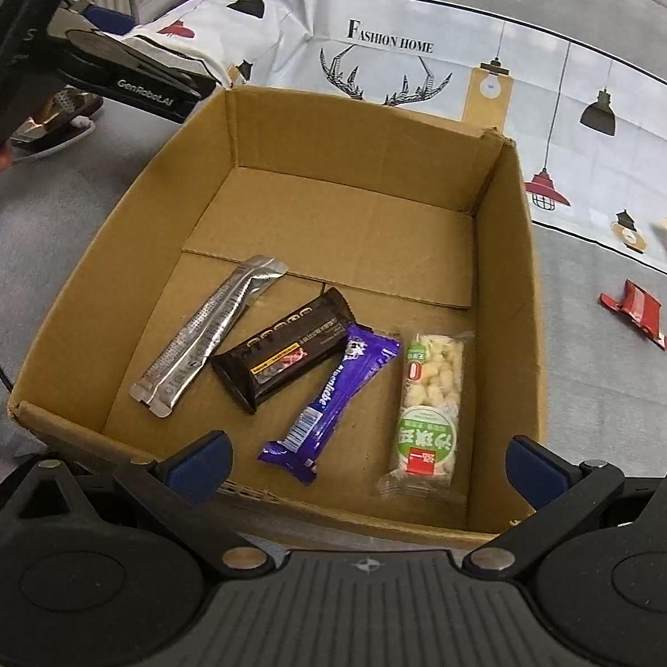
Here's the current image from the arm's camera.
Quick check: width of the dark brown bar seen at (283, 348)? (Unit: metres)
Something like 0.045 metres.

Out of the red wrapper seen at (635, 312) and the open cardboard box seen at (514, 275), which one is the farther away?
The red wrapper, it's more distant.

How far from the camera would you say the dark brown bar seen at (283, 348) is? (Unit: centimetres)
Somewhere near 30.0 centimetres.

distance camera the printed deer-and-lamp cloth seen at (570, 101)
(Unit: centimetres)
Roughly 48.1 centimetres.

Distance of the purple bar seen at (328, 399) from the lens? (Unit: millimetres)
Roughly 270 millimetres.

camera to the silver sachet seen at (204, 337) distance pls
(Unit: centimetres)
Looks like 30.4 centimetres.

